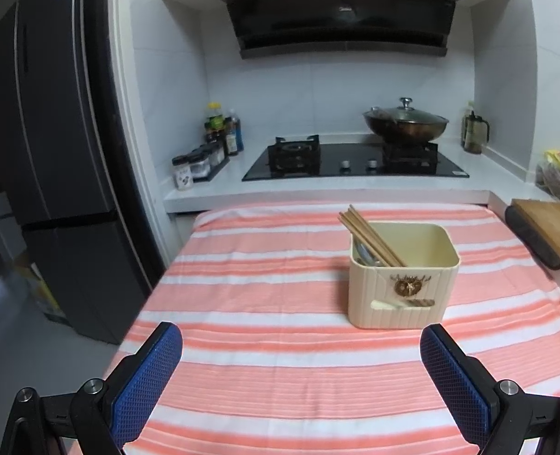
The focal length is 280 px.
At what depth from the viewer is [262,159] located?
1108 mm

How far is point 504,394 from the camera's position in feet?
0.17

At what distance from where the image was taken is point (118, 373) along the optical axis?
0.07 metres

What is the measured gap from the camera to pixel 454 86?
103.9 cm

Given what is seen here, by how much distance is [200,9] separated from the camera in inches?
40.31

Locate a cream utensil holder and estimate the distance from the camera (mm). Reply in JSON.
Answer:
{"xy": [404, 283], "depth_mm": 356}

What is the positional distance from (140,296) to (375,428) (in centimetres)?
102.7

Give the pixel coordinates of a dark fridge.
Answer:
(57, 147)

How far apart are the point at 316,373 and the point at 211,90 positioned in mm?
1293

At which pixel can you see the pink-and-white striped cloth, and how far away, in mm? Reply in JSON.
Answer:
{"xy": [284, 382], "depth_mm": 353}

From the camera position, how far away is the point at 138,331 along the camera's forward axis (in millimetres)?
461

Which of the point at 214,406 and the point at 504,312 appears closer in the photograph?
the point at 214,406

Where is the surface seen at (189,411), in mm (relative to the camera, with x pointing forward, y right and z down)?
(320, -129, 250)

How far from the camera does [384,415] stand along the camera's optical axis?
28.4 centimetres

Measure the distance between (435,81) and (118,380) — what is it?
144.2cm

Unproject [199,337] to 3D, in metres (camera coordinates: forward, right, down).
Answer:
(0.438, -0.136, 0.181)

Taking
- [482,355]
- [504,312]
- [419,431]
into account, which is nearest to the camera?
[419,431]

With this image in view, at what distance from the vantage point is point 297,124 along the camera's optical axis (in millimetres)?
1275

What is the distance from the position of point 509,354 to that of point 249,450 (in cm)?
40.5

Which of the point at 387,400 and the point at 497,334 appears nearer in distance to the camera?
the point at 387,400
